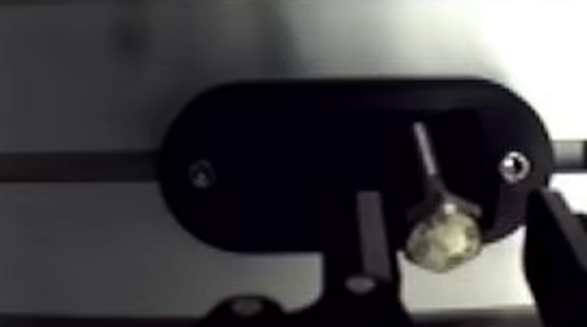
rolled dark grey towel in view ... Nope.
